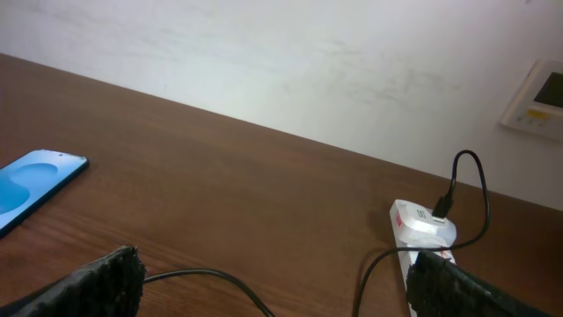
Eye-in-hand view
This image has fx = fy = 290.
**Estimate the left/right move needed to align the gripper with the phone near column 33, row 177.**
left 29.3 cm

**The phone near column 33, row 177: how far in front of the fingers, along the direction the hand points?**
22.2 cm

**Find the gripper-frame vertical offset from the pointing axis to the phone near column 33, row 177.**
down 9.0 cm

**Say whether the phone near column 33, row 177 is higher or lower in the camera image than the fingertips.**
higher

